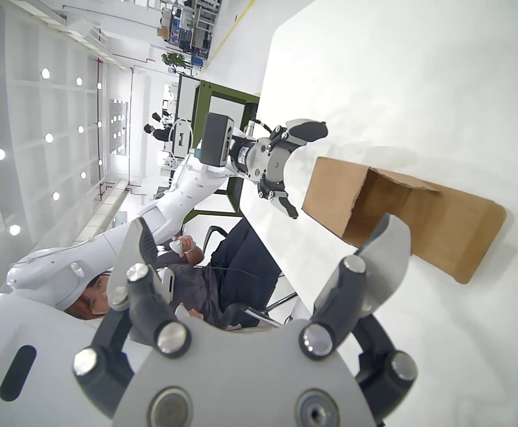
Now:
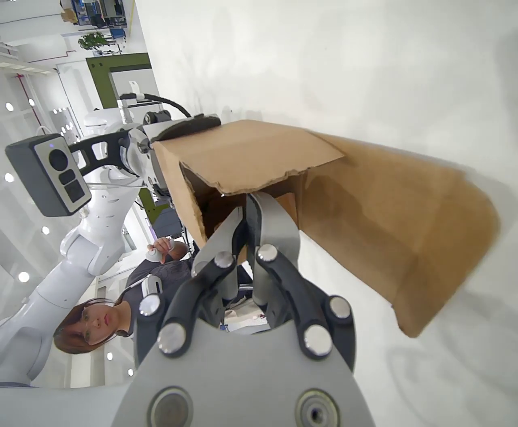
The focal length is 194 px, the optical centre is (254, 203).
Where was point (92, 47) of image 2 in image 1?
[170, 64]
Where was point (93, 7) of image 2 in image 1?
[185, 34]
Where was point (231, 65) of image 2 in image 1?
[361, 134]
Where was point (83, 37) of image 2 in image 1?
[167, 53]
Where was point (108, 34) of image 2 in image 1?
[188, 60]
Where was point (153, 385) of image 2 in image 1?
on the gripper
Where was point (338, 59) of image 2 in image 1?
[443, 155]
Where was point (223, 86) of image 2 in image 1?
[346, 142]
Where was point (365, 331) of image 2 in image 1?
[418, 313]
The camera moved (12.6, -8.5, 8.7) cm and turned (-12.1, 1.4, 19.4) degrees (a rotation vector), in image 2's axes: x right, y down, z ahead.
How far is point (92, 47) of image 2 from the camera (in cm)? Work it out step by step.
Match in image 1: (170, 64)
Lens distortion: too large to triangulate
Estimated depth ≈ 421.4 cm
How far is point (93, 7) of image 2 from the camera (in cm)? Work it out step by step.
Match in image 1: (185, 34)
Lens distortion: too large to triangulate
Estimated depth ≈ 337.3 cm
